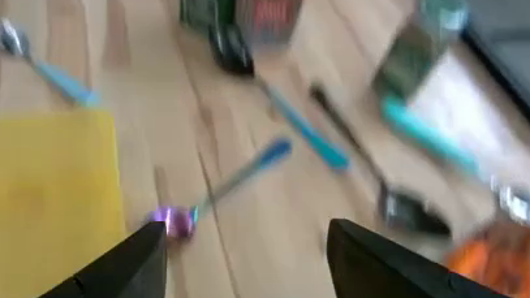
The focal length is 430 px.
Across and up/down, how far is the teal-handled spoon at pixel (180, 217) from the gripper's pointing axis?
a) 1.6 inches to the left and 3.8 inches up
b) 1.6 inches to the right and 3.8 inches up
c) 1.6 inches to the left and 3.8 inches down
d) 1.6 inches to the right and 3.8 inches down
c) 1.6 inches to the left and 3.8 inches down
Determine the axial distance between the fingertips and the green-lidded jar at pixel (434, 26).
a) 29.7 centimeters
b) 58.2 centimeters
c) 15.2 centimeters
a) 29.7 centimeters
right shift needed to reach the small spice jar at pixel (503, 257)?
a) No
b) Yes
b) Yes
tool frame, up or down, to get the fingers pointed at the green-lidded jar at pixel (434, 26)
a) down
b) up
b) up
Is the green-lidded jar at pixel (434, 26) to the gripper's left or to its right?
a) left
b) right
b) right
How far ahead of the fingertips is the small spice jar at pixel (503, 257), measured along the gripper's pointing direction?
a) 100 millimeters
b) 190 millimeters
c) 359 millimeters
b) 190 millimeters
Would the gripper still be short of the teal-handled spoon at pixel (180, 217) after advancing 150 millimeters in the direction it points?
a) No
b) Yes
b) Yes
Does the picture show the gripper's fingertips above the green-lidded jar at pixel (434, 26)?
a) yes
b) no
b) no
